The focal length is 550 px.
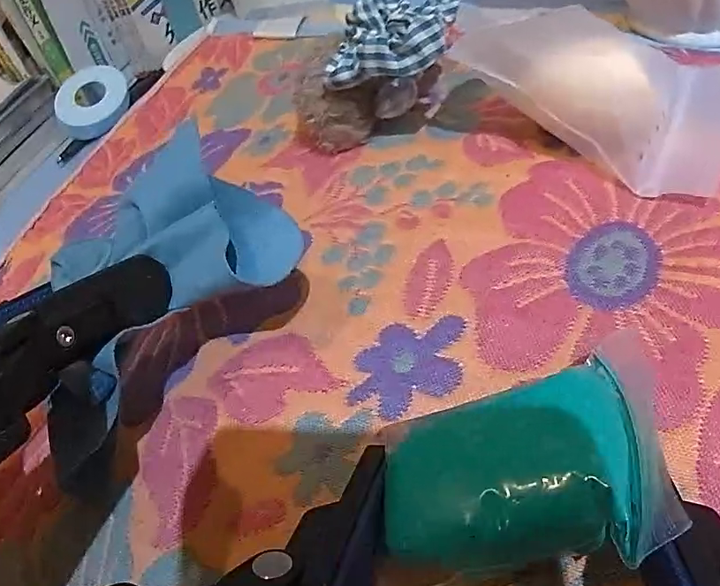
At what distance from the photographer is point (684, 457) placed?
0.347 ft

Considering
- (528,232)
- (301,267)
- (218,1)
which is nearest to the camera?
(528,232)

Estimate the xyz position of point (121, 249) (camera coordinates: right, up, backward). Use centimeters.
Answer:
(-7.2, 1.3, -15.1)

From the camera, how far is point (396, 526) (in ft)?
0.310

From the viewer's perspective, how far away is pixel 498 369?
14.1 centimetres

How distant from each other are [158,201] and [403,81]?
0.356 feet

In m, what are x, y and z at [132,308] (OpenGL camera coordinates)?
(-0.060, -0.003, -0.134)

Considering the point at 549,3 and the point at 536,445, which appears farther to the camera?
the point at 549,3

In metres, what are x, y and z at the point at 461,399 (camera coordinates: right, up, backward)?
(0.026, -0.028, -0.139)

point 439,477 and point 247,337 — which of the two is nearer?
point 439,477

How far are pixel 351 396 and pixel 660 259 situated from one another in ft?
0.330

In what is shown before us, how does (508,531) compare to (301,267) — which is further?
(301,267)

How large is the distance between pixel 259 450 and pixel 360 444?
31 mm

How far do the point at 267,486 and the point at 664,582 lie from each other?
10.4 cm

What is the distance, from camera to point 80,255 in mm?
148

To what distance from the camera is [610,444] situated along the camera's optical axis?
83 millimetres

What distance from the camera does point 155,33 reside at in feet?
1.440

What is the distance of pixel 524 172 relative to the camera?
19.1cm

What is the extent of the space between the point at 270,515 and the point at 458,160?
0.146 m

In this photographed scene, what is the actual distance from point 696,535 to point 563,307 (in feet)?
0.283

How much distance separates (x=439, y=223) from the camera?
187 millimetres

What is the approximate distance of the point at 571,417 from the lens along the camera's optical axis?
0.091m

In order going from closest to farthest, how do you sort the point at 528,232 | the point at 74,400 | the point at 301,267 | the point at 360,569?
the point at 360,569 → the point at 74,400 → the point at 528,232 → the point at 301,267
